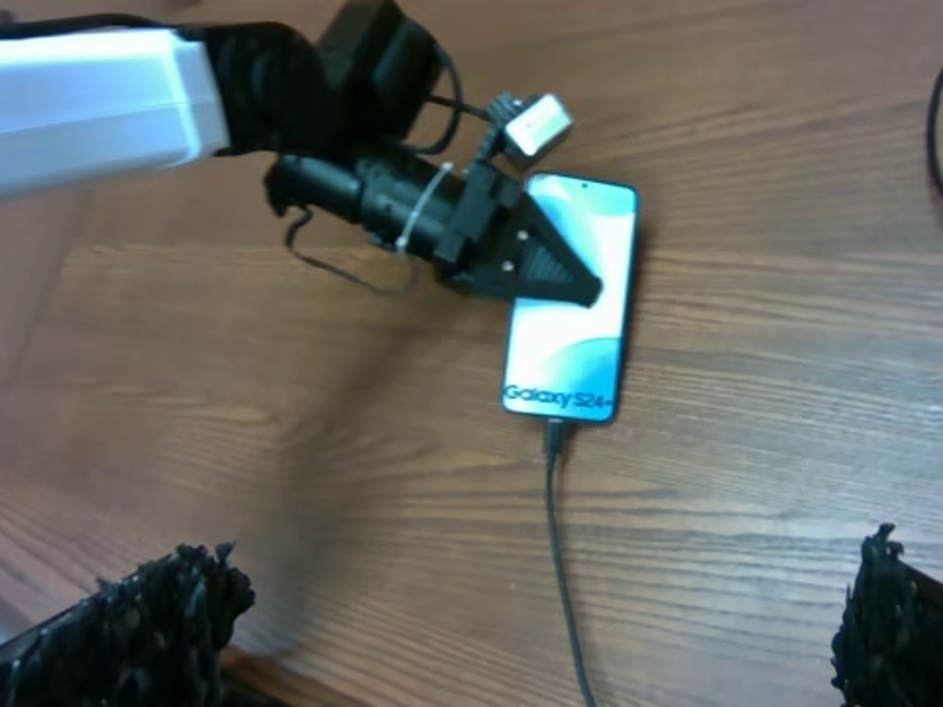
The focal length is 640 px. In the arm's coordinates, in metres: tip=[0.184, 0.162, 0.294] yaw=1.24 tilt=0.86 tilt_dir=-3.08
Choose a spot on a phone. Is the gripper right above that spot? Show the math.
Phone: at (564, 346)
Spot straight below the gripper: (763, 582)
Offset right in the picture ≈ -0.104 m
Offset up in the picture ≈ 0.144 m
Picture right, in the arm's axes = (cos(yaw), sin(yaw)) = (cos(1.24), sin(1.24)) = (0.325, 0.946)
Picture up, in the arm's axes = (-sin(yaw), cos(yaw)) = (-0.946, 0.325)
Move = offset right * picture right + offset up * picture up = -0.104 * (0.325, 0.946) + 0.144 * (-0.946, 0.325) = (-0.170, -0.052) m
Target = tip + move = (0.184, 0.162) + (-0.170, -0.052) = (0.014, 0.110) m
Distance to move = sqrt((-0.170)^2 + (-0.052)^2) = 0.178 m
Lined up (within 0.02 m)? 0.178 >= 0.02, so no
